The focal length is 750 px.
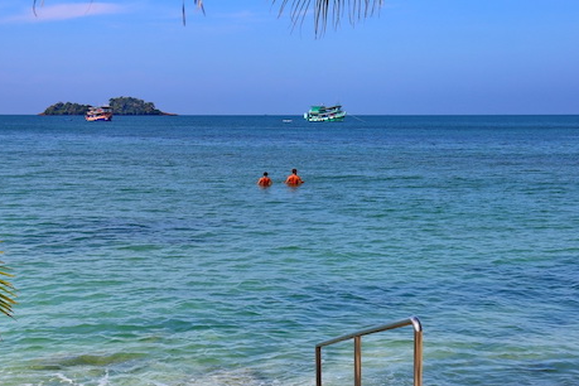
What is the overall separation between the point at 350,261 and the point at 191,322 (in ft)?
19.4

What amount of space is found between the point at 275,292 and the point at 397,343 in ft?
12.3

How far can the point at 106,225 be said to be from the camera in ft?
73.0

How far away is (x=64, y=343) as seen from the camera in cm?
1022

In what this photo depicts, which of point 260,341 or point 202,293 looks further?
point 202,293

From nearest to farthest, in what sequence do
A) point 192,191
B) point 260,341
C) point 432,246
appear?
point 260,341 → point 432,246 → point 192,191

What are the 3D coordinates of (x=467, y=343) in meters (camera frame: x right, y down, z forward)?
(2.40, 2.03, 10.26)

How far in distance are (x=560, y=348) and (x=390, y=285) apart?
4.54 m

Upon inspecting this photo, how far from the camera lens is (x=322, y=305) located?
1247 cm

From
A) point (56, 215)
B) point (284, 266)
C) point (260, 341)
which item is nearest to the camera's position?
point (260, 341)

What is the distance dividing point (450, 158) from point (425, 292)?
151 feet

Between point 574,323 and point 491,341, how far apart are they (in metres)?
1.85

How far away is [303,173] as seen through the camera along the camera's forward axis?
4413 centimetres

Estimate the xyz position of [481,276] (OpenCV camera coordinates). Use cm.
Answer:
(380, 166, 1509)

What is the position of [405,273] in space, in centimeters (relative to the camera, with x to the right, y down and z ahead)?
(236, 163, 1543)

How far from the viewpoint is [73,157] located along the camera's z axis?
60.6 metres

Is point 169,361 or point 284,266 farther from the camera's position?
point 284,266

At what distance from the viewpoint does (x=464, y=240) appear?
19894 millimetres

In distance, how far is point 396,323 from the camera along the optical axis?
153 inches

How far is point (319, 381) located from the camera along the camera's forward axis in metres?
6.13

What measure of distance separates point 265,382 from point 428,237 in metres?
12.2

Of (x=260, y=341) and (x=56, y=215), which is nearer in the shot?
(x=260, y=341)

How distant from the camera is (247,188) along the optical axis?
34020 mm
